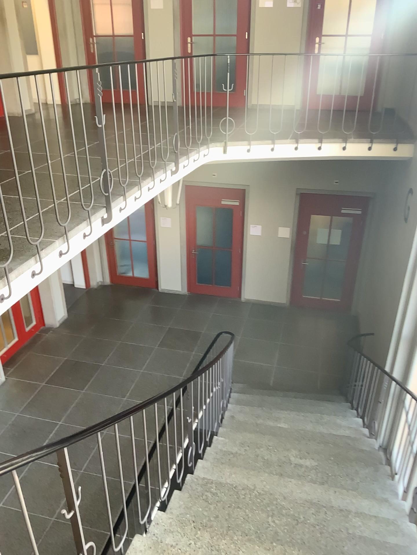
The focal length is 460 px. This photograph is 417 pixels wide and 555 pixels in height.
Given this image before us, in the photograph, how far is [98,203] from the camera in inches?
130

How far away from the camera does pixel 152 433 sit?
8.75ft

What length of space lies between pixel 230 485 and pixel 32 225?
234 cm

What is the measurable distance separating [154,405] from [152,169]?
7.02ft

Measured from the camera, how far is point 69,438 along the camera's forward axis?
1794 millimetres

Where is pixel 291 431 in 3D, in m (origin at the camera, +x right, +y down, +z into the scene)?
(0.86, 1.65, 4.89)

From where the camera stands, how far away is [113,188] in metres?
3.46

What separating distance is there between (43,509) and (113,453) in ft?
1.48

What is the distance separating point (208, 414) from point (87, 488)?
2681mm

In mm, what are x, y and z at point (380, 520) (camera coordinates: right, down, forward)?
(1165, 1672, 3160)

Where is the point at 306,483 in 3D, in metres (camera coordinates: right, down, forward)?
(0.75, 1.62, 3.61)

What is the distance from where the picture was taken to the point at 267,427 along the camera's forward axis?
4941mm

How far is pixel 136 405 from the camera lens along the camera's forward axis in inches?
96.3

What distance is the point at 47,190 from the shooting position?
8.38 ft

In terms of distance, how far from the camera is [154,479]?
2.84 meters

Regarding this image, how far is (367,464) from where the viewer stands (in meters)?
4.23
